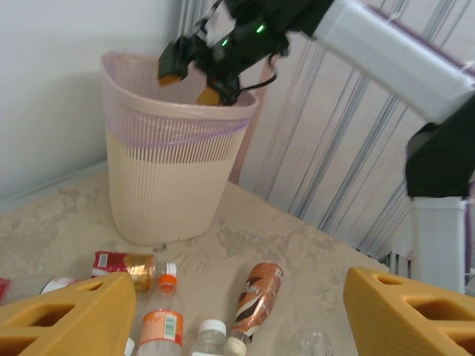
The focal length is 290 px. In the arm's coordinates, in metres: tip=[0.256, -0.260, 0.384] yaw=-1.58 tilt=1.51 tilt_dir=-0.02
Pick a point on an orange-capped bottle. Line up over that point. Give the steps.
Orange-capped bottle: pixel (164, 320)
Going straight down, the gripper lands: below the picture
Gap right in the picture ≈ -0.029 m
Gap up in the picture ≈ 0.176 m
Picture right, in the arm's axes = (cos(yaw), sin(yaw)) = (cos(-1.58), sin(-1.58)) = (-0.009, -1.000)
Picture up, in the arm's axes = (-sin(yaw), cos(yaw)) = (1.000, -0.009)
Move = gap right * picture right + gap up * picture up = -0.029 * (-0.009, -1.000) + 0.176 * (1.000, -0.009) = (0.176, 0.027) m
New position = tip + move = (0.256, -0.260) + (0.176, 0.027) = (0.432, -0.233) m
Length of the move = sqrt(0.176^2 + 0.027^2) = 0.178 m
Lined up already (within 0.02 m)? 0.178 >= 0.02, so no
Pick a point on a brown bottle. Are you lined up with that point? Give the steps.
Brown bottle: pixel (256, 293)
Going straight down, the gripper lands: below the picture
Gap right in the picture ≈ 0.105 m
Gap up in the picture ≈ 0.249 m
Picture right, in the arm's axes = (cos(yaw), sin(yaw)) = (cos(-1.58), sin(-1.58)) = (-0.009, -1.000)
Picture up, in the arm's axes = (-sin(yaw), cos(yaw)) = (1.000, -0.009)
Move = gap right * picture right + gap up * picture up = 0.105 * (-0.009, -1.000) + 0.249 * (1.000, -0.009) = (0.248, -0.107) m
New position = tip + move = (0.256, -0.260) + (0.248, -0.107) = (0.504, -0.367) m
Length of the move = sqrt(0.248^2 + (-0.107)^2) = 0.270 m
Lined up (within 0.02 m)? 0.270 >= 0.02, so no
